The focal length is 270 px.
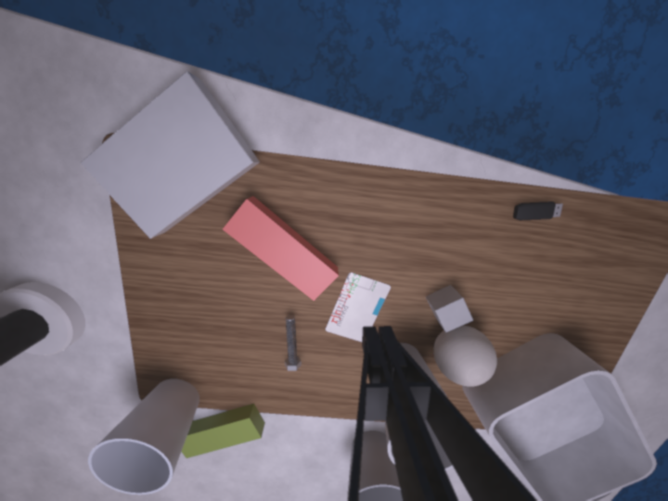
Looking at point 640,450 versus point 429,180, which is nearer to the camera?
point 429,180

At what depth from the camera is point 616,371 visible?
0.37m

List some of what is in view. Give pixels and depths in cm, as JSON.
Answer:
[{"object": "block", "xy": [281, 248], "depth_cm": 28.0}, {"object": "cube", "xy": [449, 308], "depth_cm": 29.6}, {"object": "box", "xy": [171, 157], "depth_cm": 24.7}, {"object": "card", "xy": [357, 306], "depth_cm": 33.0}, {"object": "plug", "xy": [537, 211], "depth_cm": 28.7}, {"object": "ball", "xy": [465, 356], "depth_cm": 28.6}]

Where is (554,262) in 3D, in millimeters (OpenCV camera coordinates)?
(260, 14, 316)

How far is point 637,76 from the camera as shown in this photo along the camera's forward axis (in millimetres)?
894

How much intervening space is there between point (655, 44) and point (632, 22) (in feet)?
0.37

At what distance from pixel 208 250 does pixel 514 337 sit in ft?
1.30

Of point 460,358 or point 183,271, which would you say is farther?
point 183,271

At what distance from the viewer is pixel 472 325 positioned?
0.34 m

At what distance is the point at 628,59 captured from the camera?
34.56 inches

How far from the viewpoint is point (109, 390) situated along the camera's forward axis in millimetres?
367

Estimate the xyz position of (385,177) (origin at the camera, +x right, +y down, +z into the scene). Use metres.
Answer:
(0.054, -0.077, 0.282)

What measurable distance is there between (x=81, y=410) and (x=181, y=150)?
40.7 centimetres

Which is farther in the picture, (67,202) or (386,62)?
(386,62)

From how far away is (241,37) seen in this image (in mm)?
843

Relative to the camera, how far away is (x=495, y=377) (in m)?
0.34

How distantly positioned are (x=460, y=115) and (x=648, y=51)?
616mm

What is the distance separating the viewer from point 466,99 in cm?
90.8
